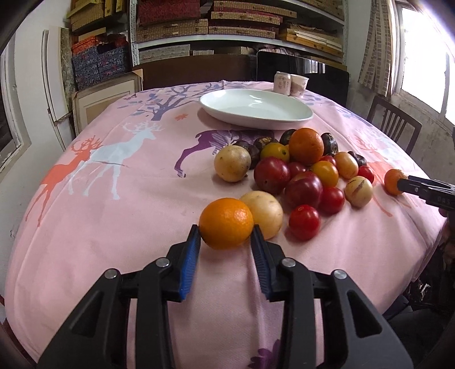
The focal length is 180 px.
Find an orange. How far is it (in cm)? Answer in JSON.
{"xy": [226, 222], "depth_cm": 10.0}
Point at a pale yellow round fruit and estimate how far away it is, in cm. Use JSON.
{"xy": [266, 209], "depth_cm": 13.2}
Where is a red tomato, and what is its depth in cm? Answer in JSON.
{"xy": [304, 219], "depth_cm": 13.1}
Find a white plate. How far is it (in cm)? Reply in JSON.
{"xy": [245, 108], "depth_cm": 39.3}
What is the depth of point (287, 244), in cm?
13.9
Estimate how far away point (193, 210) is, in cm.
16.9
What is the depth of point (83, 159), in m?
0.23
